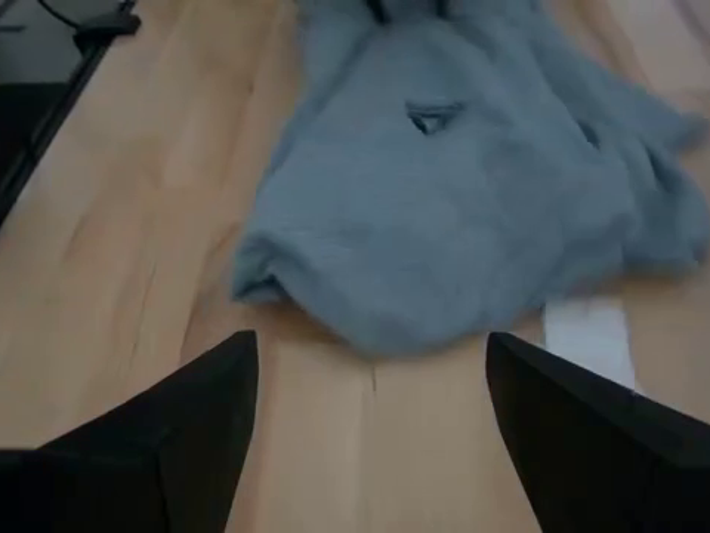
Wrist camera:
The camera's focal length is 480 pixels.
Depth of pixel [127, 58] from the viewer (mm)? 403 mm
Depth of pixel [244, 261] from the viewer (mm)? 234 mm
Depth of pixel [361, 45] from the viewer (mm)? 347 mm
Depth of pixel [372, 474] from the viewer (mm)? 194 mm
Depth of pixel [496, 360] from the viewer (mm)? 103 mm
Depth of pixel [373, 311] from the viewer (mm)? 224 mm
